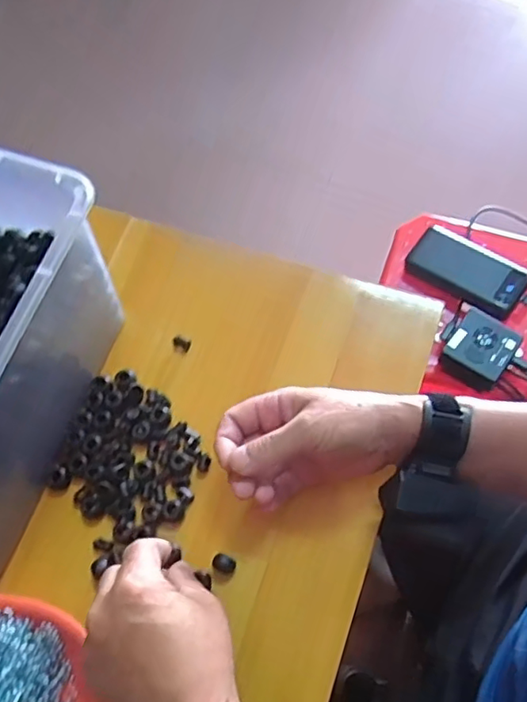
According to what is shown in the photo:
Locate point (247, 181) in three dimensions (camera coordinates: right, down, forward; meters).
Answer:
(-0.032, -0.482, 1.845)

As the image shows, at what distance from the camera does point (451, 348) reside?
0.676m

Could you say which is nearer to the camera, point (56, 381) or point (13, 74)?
point (56, 381)

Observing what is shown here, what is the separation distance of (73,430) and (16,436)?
1.62 inches

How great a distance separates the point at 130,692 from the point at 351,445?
20.7cm

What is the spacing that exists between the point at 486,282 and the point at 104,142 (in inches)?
46.65

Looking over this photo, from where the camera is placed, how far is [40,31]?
4.799 ft

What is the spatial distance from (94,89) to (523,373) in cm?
127.3

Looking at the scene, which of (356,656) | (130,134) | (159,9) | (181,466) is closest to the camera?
(181,466)

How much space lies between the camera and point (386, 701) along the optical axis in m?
0.741

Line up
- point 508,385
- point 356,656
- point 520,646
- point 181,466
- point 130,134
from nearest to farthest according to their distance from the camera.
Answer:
1. point 520,646
2. point 181,466
3. point 508,385
4. point 356,656
5. point 130,134

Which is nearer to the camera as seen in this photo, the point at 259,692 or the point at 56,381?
the point at 259,692

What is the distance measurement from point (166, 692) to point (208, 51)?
1549mm

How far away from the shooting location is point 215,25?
153.2 centimetres

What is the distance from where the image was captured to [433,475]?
1.312 ft

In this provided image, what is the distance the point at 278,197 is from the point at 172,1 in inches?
23.38

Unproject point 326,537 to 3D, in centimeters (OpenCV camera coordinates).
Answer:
(4.9, 14.8, 43.5)

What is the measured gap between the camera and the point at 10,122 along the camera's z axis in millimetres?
1508

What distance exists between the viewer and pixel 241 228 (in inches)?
77.63

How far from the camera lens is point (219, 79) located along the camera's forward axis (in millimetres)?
1670

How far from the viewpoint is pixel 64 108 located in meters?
1.546

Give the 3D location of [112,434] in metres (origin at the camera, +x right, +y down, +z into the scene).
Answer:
(-0.120, 0.072, 0.488)

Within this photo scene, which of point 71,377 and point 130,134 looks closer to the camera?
point 71,377
